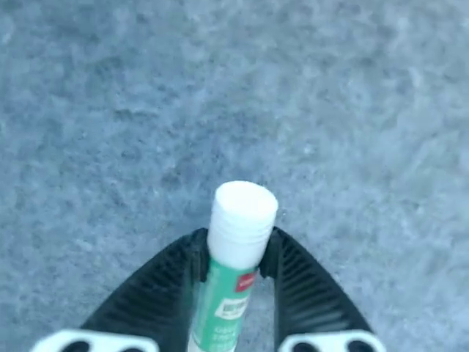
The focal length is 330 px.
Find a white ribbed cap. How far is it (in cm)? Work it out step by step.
Location: (254, 219)
Opposite edges: (213, 205), (274, 219)
Span in pixels = sqrt((274 - 213)**2 + (219 - 205)**2) = 63 px
Actual span ~ 2.1 cm
Depth = focal length * actual span / span in pixels = 330 * 2.1 / 63 = 11.0 cm
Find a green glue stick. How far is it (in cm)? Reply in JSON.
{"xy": [217, 328], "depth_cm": 12.3}
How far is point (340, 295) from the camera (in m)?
0.092
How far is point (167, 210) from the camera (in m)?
0.137
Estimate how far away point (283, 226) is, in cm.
13.5
